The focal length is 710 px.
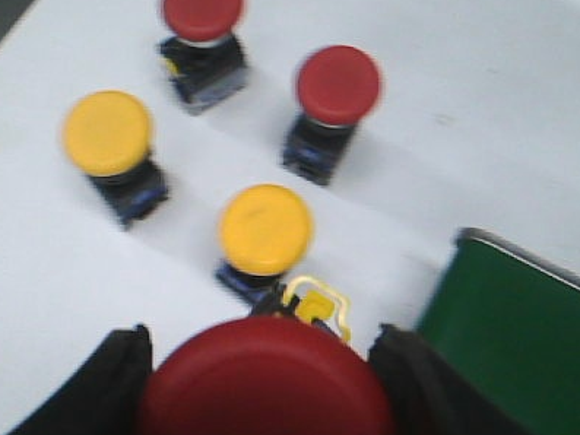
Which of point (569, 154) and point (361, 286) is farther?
point (569, 154)

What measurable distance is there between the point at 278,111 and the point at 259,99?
12mm

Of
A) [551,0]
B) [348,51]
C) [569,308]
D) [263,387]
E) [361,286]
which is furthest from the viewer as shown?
[551,0]

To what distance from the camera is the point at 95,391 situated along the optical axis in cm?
9.7

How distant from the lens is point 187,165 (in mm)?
372

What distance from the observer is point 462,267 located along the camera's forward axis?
0.294 meters

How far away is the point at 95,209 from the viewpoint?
1.185 feet

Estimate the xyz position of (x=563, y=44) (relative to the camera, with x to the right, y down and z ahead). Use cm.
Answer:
(15.1, -9.6, 40.7)

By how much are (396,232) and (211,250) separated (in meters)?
0.095

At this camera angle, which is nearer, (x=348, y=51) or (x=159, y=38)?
(x=348, y=51)

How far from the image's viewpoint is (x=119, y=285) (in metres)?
0.350

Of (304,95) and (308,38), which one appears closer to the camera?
(304,95)

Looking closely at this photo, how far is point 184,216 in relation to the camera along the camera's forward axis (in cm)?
36.3

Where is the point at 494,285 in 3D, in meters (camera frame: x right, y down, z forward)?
(0.081, 0.027, 0.290)

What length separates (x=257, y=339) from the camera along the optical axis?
10.2 cm

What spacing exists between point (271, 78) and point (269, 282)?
0.125 meters

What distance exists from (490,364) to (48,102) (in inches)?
10.08

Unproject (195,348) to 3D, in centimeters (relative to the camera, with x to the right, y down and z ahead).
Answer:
(-1.4, 1.9, 10.3)

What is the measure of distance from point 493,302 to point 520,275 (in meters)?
0.017

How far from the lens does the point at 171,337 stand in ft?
1.127

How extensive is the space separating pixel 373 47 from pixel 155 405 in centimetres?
32.9

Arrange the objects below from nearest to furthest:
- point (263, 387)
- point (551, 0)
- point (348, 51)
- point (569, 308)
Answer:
point (263, 387), point (569, 308), point (348, 51), point (551, 0)

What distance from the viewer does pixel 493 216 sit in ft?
1.224
